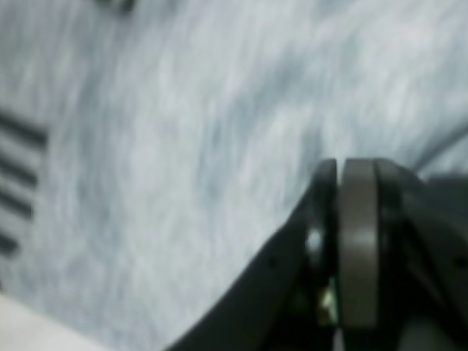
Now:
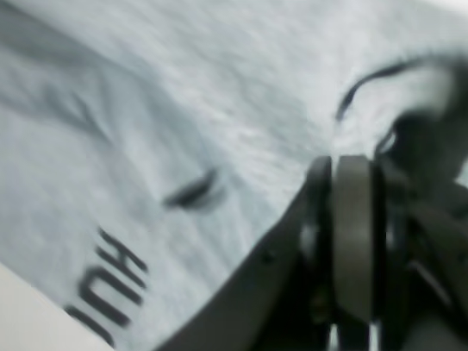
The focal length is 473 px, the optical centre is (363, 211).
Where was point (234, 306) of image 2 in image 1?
on the gripper
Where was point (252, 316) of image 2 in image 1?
on the gripper
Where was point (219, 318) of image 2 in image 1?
on the gripper
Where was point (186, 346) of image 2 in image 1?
on the gripper
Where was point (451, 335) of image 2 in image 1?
on the gripper
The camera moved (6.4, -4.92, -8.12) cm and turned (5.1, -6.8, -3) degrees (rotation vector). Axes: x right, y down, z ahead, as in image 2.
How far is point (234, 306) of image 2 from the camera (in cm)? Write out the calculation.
Match in image 1: it moves with the camera, so can't triangulate
Depth by eye ≈ 7.5 cm
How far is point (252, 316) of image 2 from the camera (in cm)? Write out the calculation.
Match in image 1: it moves with the camera, so can't triangulate
Depth by eye ≈ 7.2 cm
